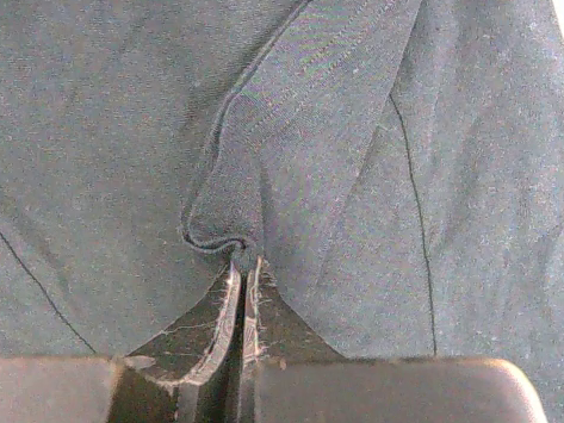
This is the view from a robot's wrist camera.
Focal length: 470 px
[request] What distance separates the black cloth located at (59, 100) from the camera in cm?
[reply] 15.7 cm
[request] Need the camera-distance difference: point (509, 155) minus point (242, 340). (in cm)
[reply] 9.1 cm
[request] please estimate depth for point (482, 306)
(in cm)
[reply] 18.9 cm
